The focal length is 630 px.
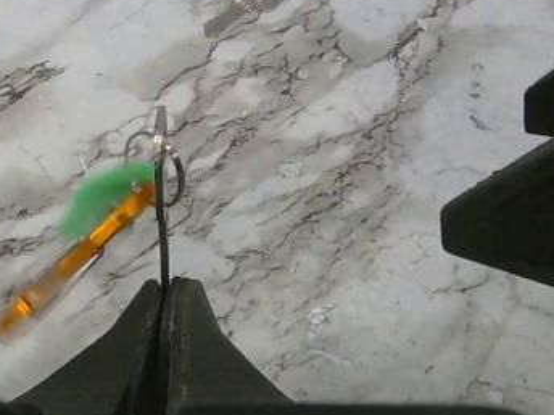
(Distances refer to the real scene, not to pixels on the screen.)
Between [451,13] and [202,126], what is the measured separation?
15.8cm

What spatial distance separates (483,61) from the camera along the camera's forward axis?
0.34 meters

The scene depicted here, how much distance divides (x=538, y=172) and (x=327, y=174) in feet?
0.55

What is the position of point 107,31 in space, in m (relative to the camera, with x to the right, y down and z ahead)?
(-0.084, -0.087, 0.304)

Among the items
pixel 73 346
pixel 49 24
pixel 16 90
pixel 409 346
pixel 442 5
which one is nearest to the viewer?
pixel 73 346

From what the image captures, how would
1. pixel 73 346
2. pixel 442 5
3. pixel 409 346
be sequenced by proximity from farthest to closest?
pixel 442 5 → pixel 409 346 → pixel 73 346

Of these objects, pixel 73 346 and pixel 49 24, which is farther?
pixel 49 24

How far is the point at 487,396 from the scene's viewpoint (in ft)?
0.82

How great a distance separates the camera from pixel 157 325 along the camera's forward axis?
0.354 feet

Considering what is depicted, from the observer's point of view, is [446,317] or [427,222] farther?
[427,222]

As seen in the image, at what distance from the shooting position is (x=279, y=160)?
0.28m

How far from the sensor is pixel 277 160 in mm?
285

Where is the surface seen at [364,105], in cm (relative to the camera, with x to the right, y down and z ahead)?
(4.1, -4.9, 31.0)

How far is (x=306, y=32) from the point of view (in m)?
0.33

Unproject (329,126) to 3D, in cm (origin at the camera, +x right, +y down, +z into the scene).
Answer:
(2.4, -3.8, 30.0)

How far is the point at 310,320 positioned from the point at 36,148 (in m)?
0.14

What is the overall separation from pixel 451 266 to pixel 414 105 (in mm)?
85

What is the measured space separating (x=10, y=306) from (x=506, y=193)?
182 millimetres

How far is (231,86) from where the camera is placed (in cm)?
30.1

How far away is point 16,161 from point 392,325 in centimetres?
17.0

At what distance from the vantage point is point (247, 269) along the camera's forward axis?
0.26 meters

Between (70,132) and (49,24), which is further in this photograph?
(49,24)

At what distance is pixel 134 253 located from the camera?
0.822 ft
